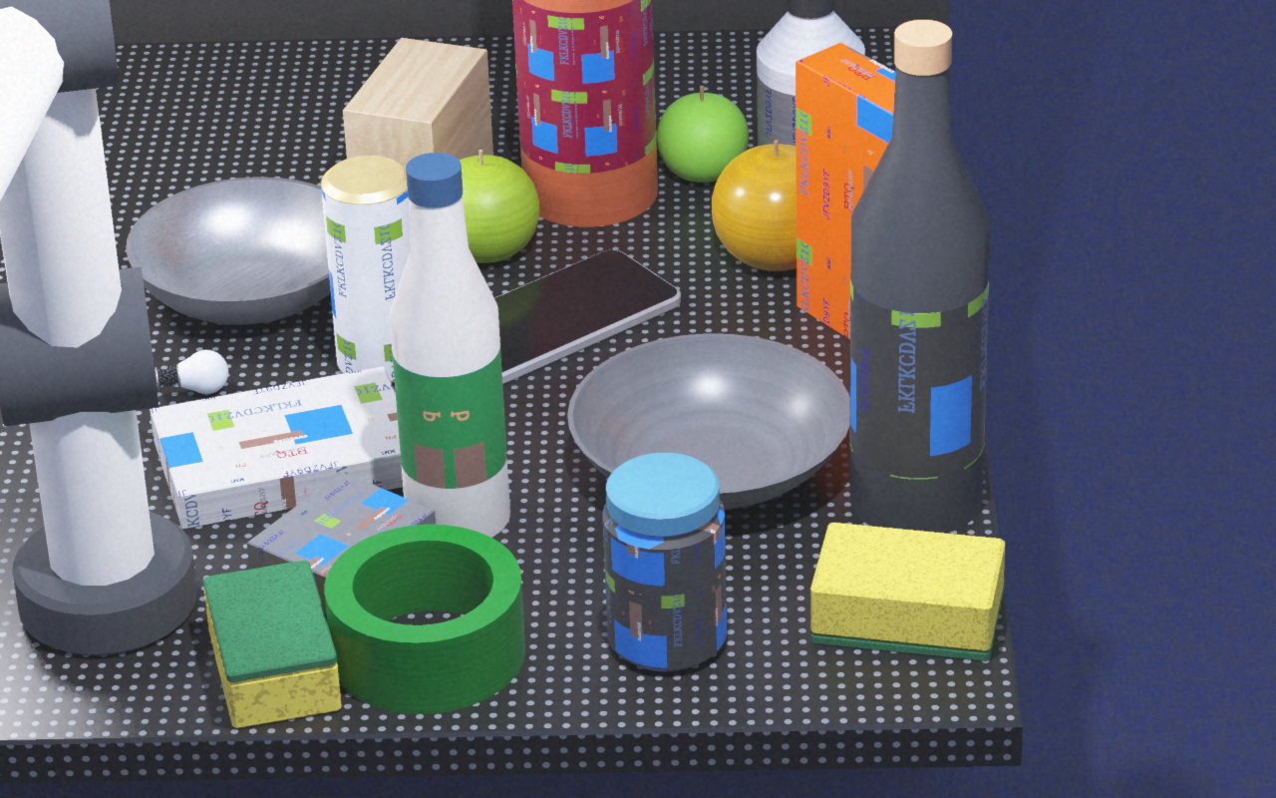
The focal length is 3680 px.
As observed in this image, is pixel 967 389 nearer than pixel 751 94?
Yes

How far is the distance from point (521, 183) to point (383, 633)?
0.454 meters

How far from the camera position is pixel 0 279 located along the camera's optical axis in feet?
7.656

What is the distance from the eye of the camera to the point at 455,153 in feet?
7.775

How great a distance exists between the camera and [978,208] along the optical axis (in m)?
1.986

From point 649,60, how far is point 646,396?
0.870ft

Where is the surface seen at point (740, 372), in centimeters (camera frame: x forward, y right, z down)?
(218.1, 6.1, -1.6)

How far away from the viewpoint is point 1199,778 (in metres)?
2.938

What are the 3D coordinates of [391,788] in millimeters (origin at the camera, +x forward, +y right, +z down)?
(2958, -198, 313)

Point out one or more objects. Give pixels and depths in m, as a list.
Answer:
- bowl (715, 411): 2.175 m

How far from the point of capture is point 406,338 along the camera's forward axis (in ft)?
6.603

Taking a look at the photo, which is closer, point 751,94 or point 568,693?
point 568,693

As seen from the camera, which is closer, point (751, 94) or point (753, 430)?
point (753, 430)

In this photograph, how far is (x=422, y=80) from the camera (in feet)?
7.760

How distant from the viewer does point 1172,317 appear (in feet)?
11.478

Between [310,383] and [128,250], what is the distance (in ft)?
0.582

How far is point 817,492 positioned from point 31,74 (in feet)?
1.873

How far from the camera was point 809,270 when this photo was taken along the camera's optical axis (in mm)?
2253
